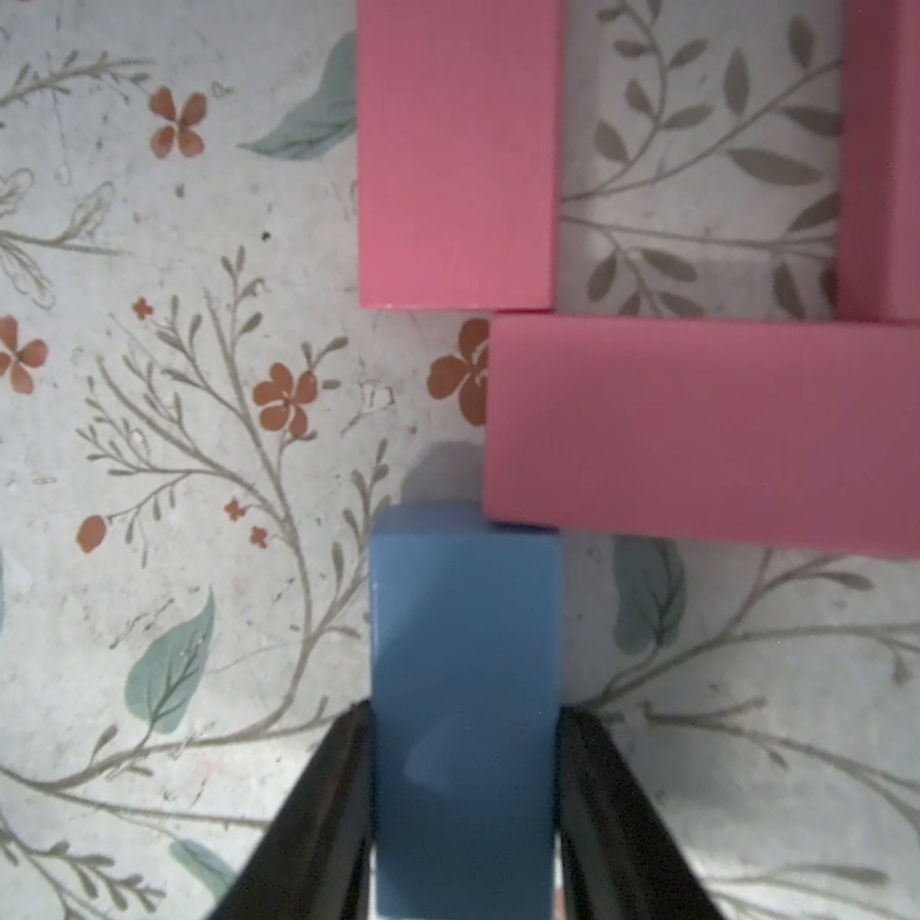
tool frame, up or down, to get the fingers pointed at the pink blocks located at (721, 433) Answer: Go up.
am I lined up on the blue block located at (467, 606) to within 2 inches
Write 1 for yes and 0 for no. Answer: 1
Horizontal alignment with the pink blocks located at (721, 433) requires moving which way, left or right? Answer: Easy: right.
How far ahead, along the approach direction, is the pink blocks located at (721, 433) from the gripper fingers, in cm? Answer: The pink blocks located at (721, 433): 0.7 centimetres.
